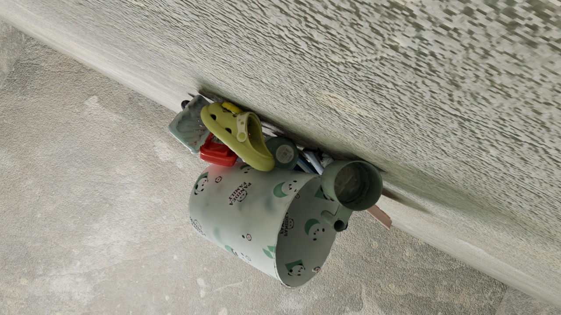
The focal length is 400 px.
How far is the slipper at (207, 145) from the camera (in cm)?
111.9
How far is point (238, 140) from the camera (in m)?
0.74
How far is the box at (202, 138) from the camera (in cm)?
87.2
